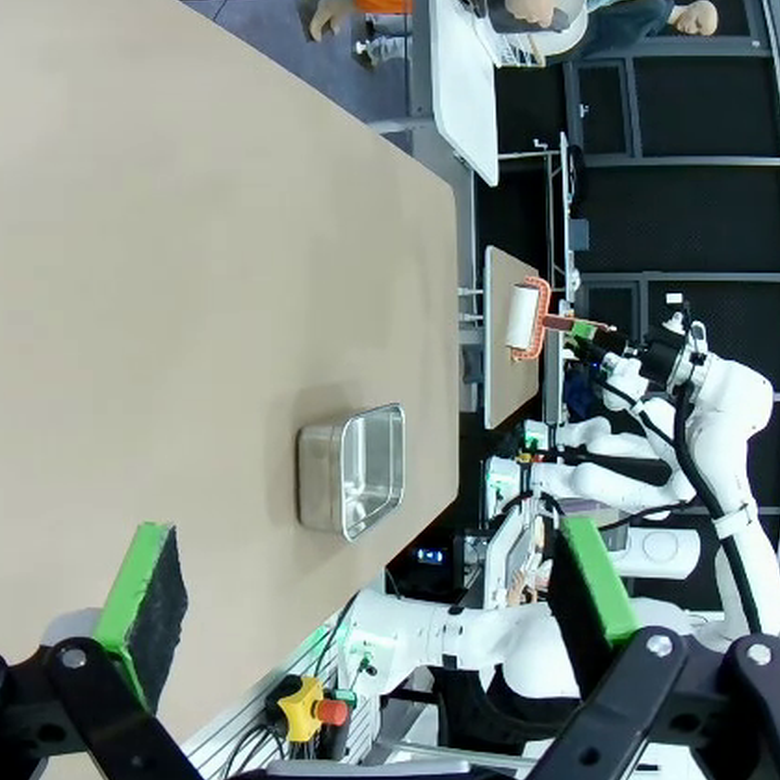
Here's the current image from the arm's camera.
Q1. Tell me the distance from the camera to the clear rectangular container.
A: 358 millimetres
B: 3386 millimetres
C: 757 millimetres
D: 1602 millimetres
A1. C

